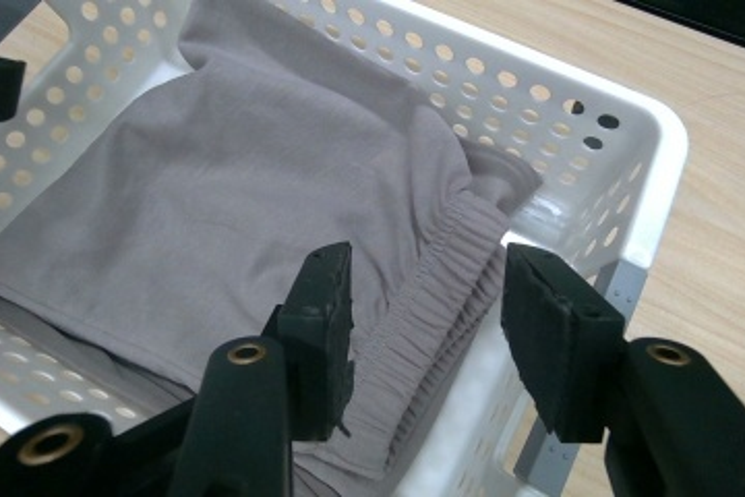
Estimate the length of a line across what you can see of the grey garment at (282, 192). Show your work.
Physical span: about 17.6 cm
Edge pixels: (176, 381), (358, 58)
Span in pixels = sqrt((358 - 176)^2 + (381 - 58)^2) = 371 px
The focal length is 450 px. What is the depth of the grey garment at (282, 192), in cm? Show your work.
Distance from the camera = focal length * physical span / span in pixels = 450 * 17.6 / 371 = 21.3 cm
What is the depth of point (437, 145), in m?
0.210
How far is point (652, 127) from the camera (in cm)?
17.0
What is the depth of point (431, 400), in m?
0.208
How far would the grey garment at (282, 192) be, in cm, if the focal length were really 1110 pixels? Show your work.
Distance from the camera = focal length * physical span / span in pixels = 1110 * 17.6 / 371 = 52.7 cm
